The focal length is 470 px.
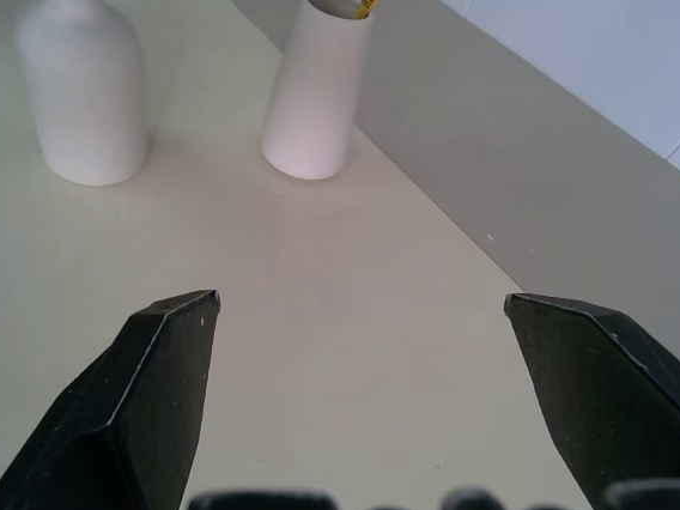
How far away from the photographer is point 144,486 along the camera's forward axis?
0.204 ft

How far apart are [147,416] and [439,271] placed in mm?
352

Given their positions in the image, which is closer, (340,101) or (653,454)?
(653,454)

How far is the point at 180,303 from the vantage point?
0.086 meters

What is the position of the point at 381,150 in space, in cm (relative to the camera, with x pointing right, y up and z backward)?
(4.3, 10.9, -49.3)

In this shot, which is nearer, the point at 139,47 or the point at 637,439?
the point at 637,439

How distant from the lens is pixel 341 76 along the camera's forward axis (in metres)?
0.354

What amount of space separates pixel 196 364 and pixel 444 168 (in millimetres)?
454

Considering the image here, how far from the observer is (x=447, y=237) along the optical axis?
0.430 meters

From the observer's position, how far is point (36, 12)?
0.276 metres

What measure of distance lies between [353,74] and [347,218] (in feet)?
0.386

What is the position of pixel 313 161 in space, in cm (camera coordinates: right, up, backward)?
(-2.3, 8.0, -40.4)

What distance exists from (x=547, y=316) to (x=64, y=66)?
0.313 meters

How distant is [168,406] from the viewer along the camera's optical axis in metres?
0.071

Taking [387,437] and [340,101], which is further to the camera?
[340,101]

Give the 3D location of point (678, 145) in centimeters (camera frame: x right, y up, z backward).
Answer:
(46.2, 15.0, -65.3)

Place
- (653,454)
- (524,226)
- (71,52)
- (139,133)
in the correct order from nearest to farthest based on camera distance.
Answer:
(653,454) → (71,52) → (139,133) → (524,226)

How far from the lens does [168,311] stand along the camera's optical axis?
7.7 centimetres

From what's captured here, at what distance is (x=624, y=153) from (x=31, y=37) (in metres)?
0.698

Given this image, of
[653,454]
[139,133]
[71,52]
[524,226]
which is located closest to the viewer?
[653,454]

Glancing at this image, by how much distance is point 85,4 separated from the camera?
0.872 ft

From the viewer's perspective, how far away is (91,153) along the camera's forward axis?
1.073 feet

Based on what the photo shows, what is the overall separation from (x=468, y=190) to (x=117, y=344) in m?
0.460
